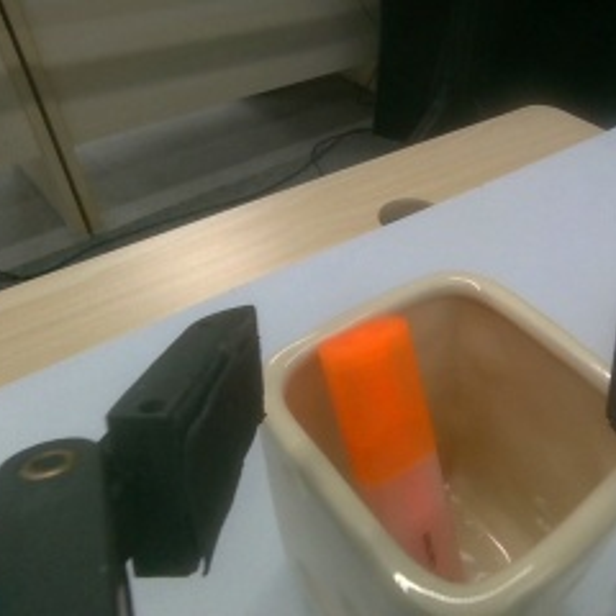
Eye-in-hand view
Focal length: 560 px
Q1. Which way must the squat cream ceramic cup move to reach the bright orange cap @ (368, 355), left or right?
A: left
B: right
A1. A

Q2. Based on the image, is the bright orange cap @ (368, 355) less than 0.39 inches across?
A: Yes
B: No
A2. B

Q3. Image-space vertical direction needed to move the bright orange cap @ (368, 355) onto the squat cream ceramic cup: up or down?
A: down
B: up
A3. A

